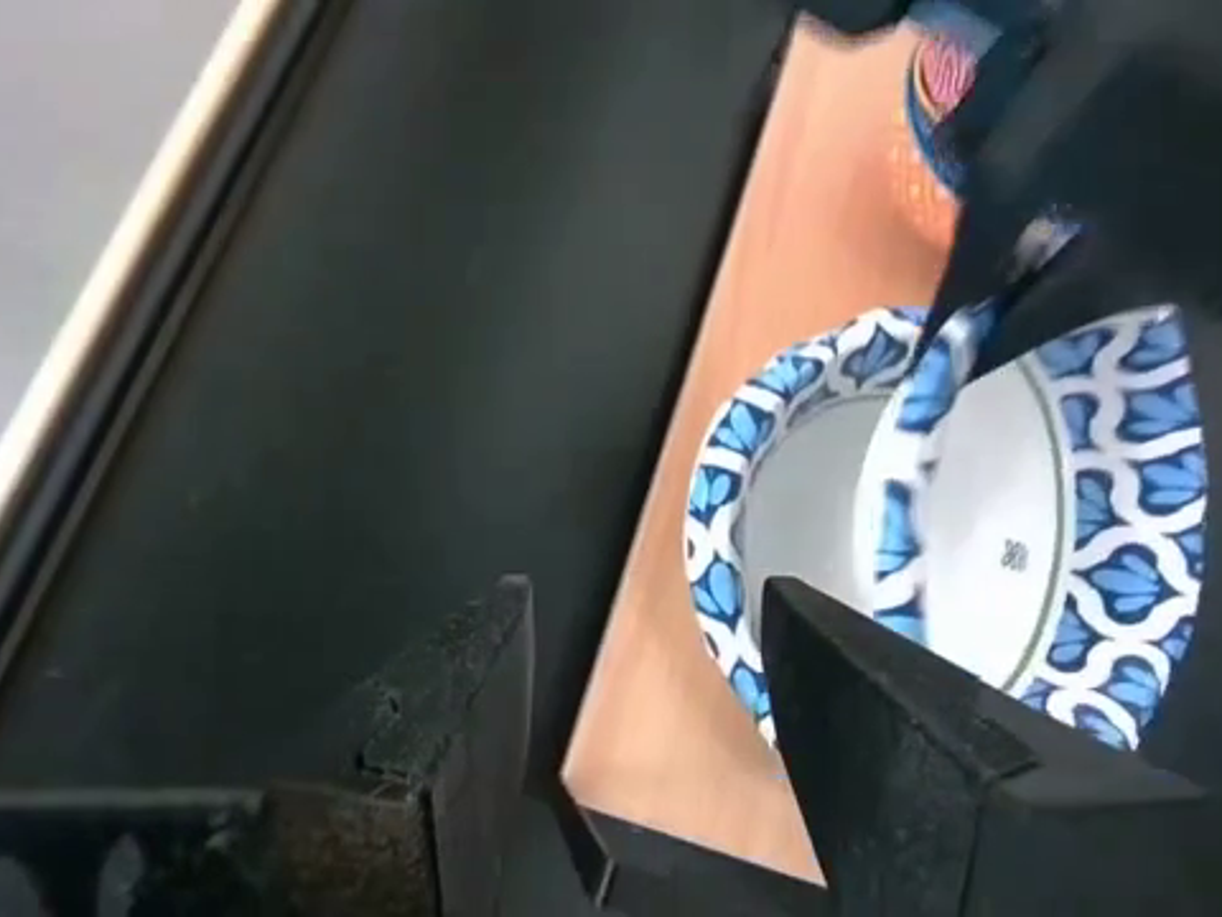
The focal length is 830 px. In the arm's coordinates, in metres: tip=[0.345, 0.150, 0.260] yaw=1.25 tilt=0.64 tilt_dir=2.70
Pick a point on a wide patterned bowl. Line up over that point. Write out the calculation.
Wide patterned bowl: at (1052, 510)
Where the gripper would land: (551, 681)
Offset right in the picture ≈ 0.191 m
Offset up in the picture ≈ 0.060 m
Picture right, in the arm's axes = (cos(yaw), sin(yaw)) = (cos(1.25), sin(1.25)) = (0.315, 0.949)
Picture up, in the arm's axes = (-sin(yaw), cos(yaw)) = (-0.949, 0.315)
Move = offset right × picture right + offset up × picture up = 0.191 × (0.315, 0.949) + 0.060 × (-0.949, 0.315) = (0.003, 0.200) m
Goal = tip + move = (0.345, 0.150) + (0.003, 0.200) = (0.348, 0.350) m
Length of the move = √(0.003² + 0.200²) = 0.200 m
Already lined up (within 0.02 m)? 0.200 ≥ 0.02, so no
